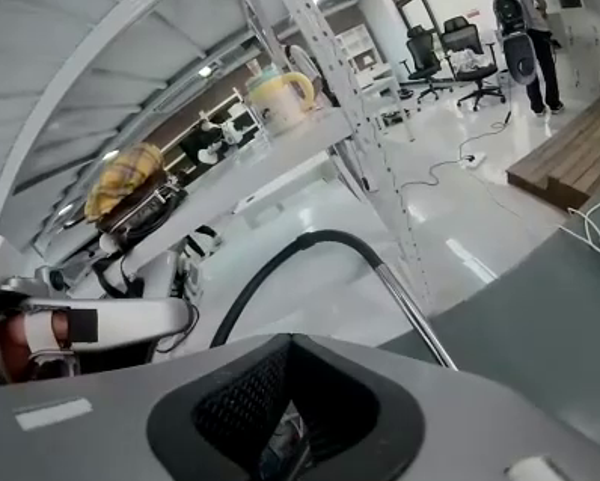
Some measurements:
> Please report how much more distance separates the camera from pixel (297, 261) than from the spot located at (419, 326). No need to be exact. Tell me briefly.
Close to 294 mm.
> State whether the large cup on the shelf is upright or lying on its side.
The large cup is standing upright on the shelf.
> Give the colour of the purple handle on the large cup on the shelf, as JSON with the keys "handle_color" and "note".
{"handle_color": "yellow", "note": "The cup's handle is yellow, not purple."}
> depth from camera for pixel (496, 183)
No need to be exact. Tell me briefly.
Close to 1314 mm.
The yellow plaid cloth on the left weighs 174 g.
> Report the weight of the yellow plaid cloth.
The yellow plaid cloth weighs 174 g.
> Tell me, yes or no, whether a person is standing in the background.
Yes, at the upper right.
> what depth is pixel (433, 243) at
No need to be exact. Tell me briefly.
1338 mm or so.
